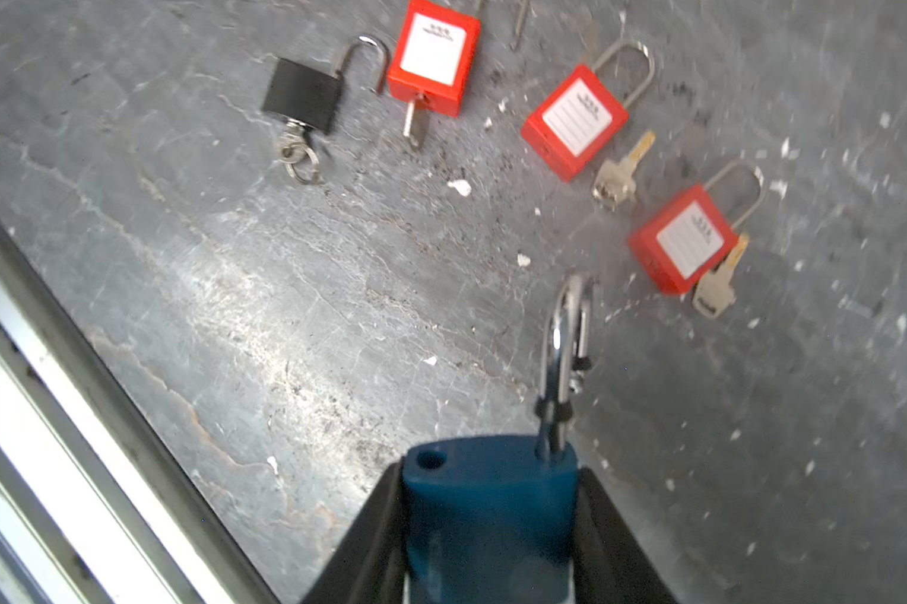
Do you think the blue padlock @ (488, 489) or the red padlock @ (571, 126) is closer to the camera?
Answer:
The blue padlock
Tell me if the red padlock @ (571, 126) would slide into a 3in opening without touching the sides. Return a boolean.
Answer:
True
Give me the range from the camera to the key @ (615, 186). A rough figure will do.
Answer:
9in
